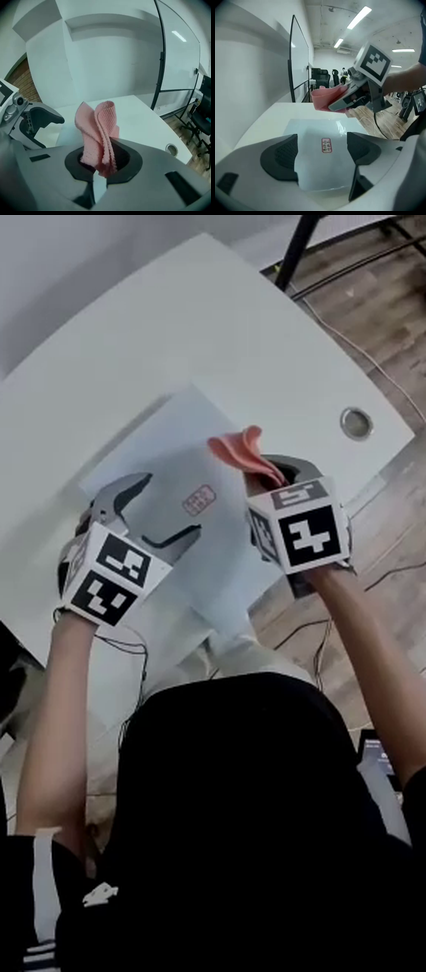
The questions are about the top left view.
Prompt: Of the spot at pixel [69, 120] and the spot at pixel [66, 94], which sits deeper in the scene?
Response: The spot at pixel [66, 94]

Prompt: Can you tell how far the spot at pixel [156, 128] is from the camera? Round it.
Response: 25 cm

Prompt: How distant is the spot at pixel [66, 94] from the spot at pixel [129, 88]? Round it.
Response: 68 cm

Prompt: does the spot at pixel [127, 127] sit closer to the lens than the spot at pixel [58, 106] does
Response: Yes

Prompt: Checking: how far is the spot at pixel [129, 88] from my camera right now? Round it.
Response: 71 cm

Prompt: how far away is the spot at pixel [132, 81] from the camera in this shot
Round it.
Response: 67 cm

